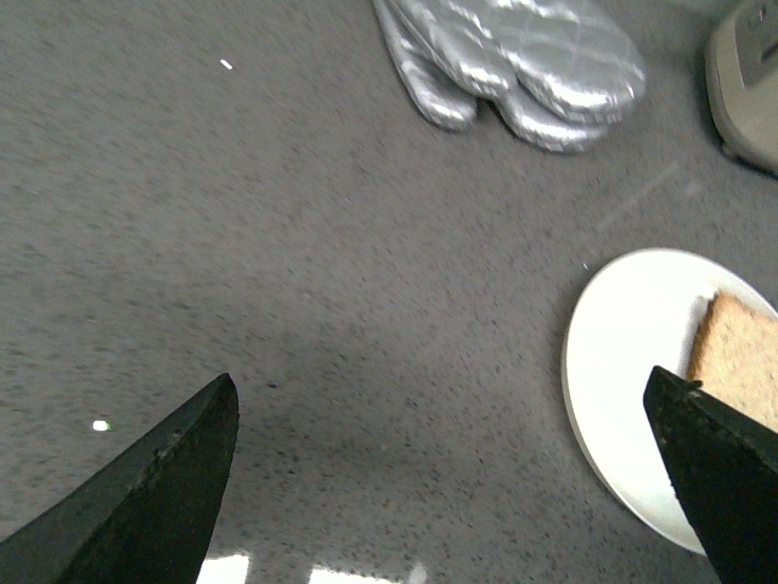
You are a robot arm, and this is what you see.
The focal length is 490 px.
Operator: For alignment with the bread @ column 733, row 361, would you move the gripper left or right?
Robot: Right.
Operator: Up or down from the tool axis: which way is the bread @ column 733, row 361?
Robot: Down.
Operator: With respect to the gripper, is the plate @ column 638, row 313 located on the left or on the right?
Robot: Right.
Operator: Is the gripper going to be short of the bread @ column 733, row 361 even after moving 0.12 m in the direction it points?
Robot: Yes.
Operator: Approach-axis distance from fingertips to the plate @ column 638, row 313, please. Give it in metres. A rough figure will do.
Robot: 0.20 m.
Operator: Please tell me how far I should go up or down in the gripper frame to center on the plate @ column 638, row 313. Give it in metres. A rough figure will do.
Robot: 0.10 m down.
